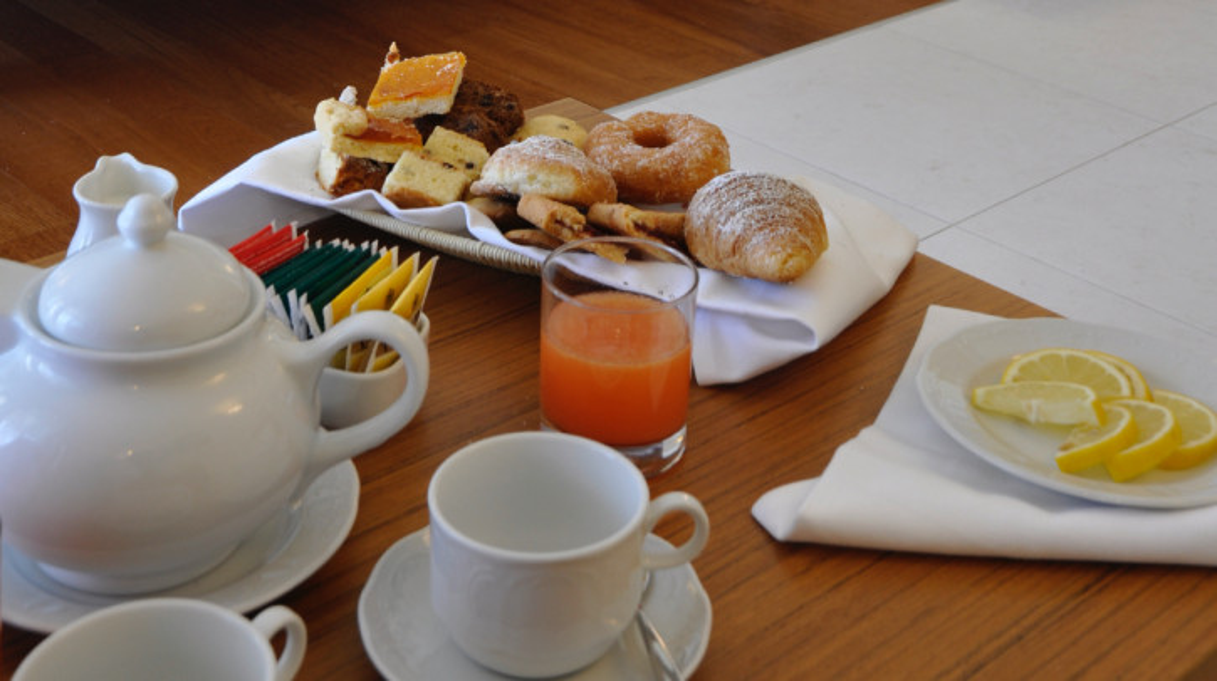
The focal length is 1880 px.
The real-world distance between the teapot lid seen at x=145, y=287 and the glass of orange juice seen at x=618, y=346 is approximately 21.4 centimeters.
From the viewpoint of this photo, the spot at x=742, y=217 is 91.7 centimeters away.
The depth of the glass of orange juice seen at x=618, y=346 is 80.8 centimeters.
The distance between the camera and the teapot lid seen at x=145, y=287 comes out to 68.2 centimeters.
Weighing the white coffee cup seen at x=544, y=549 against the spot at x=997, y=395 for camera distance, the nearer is the white coffee cup seen at x=544, y=549.
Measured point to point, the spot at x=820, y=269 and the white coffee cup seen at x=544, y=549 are 28.1 centimeters apart.
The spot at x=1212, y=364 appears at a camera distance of 87.0 centimeters.
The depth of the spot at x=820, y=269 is 94.0 centimeters.
